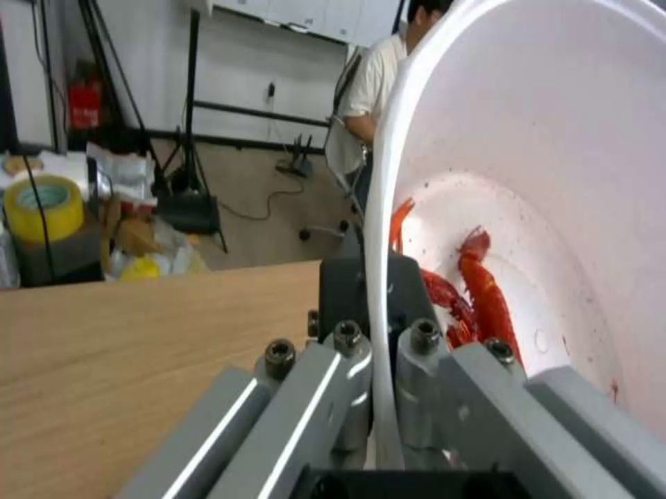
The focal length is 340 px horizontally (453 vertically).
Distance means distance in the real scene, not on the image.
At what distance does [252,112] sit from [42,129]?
5.140ft

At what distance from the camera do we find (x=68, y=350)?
0.42 meters

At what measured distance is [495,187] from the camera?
0.756 feet

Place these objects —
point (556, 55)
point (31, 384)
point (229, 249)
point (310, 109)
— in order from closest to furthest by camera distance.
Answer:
1. point (556, 55)
2. point (31, 384)
3. point (229, 249)
4. point (310, 109)

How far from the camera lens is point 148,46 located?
7.238 ft

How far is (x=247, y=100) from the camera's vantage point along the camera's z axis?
2.72 metres

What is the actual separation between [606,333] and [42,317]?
60.9 cm

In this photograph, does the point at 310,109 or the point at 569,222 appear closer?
the point at 569,222

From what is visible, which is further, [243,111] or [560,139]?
[243,111]

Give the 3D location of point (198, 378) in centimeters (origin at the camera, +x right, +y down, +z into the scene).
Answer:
(-18.2, 13.0, 45.6)

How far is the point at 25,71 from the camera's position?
118.0cm

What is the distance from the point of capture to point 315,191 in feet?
8.95

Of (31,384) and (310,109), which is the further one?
(310,109)

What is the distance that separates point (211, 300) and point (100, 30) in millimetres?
2176

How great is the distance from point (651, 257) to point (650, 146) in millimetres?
52

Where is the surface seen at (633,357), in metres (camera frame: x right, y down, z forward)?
(0.194, 0.052, 0.215)

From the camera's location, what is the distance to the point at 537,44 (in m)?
0.18

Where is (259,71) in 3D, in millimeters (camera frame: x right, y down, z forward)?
(-584, -1071, 2662)

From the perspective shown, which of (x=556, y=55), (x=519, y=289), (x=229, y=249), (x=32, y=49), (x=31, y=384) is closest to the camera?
(x=556, y=55)

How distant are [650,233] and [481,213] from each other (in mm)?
97

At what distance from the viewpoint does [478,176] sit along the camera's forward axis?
228 mm

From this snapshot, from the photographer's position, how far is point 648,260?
20.7 cm
